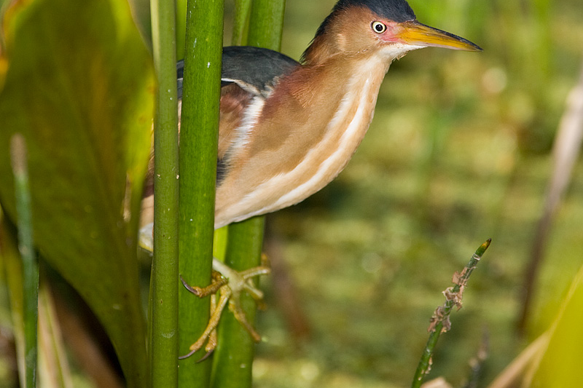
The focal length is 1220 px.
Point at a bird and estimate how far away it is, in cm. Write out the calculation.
Position in the image: (307, 105)
Opposite edges: (146, 231), (409, 7)
Apparent size = √((409 − 146)² + (231 − 7)²) = 345 px
True size ≈ 17.0 cm
Depth = focal length × true size / apparent size = 1220 × 17.0 / 345 = 60.1 cm
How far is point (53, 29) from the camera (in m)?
0.434
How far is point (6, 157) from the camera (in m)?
0.462
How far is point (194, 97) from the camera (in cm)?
50.5
